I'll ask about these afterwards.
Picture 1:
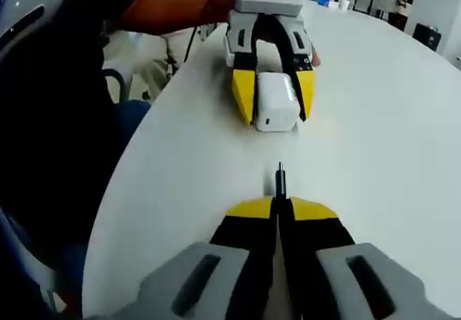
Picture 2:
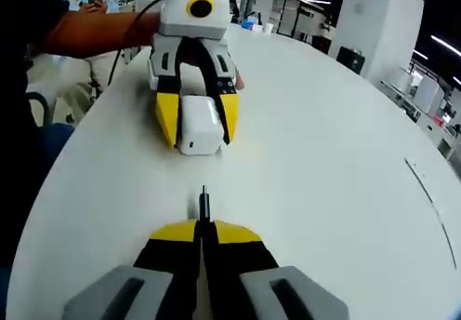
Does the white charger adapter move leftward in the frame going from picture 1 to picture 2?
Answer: yes
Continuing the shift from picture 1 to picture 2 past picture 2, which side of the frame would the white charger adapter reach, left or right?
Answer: left
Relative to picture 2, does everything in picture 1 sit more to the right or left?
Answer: right
